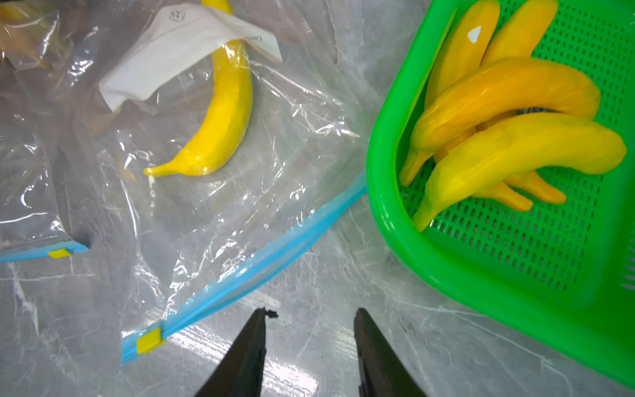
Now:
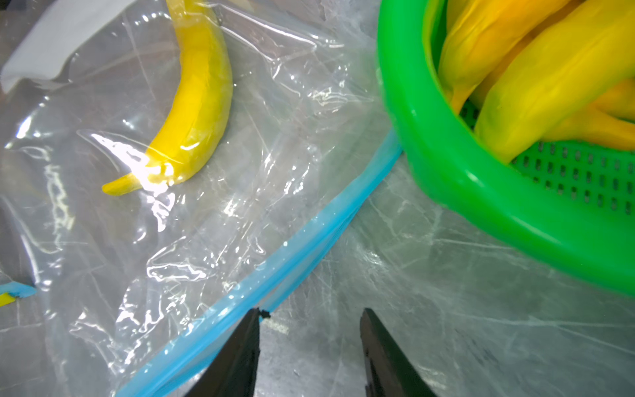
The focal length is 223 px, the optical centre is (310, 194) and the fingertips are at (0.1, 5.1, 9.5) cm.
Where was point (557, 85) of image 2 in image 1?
[469, 177]
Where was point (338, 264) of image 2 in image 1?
[323, 258]
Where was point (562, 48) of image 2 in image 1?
[477, 154]
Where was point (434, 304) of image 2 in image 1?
[383, 292]
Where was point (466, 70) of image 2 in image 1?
[427, 145]
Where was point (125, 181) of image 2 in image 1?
[167, 166]
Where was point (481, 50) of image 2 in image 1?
[437, 136]
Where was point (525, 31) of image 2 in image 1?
[466, 129]
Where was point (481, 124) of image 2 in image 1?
[429, 183]
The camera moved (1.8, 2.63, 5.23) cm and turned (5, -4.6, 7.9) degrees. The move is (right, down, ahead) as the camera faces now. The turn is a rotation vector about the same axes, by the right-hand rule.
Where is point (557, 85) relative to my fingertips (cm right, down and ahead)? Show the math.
Match in image 1: (469, 177)
Lens distortion: small
With the camera's turn undone = (469, 177) rotated by (-5, 4.6, -7.9) degrees = (494, 172)
Parallax in y = 172 - 85 = 87 px
Pixels from centre = 172 - 194 = -22 px
Depth = (focal length × move down - pixels from centre × move ahead) / parallax = (223 × 2.63 - (-22) × 5.23) / 87 = (586.49 - (-115.06)) / 87 = 701.55 / 87 = 8.1 cm
Right of the camera ≈ 9.0 cm
Down from the camera ≈ -3.7 cm
Offset = (right, down, depth) - fingertips = (9.0, -3.7, 8.1) - (0.1, 5.1, 9.5) = (8.9, -8.8, -1.4) cm
Between the fingers? no
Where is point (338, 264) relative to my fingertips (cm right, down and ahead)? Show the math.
Match in image 1: (323, 258)
Lens distortion: small, but non-square pixels can throw off triangulation
Depth by eye ≈ 14.3 cm
Right of the camera ≈ 1.8 cm
Down from the camera ≈ 4.2 cm
Offset = (right, down, depth) - fingertips = (1.8, 4.2, 14.3) - (0.1, 5.1, 9.5) = (1.7, -0.9, 4.8) cm
Between the fingers? no
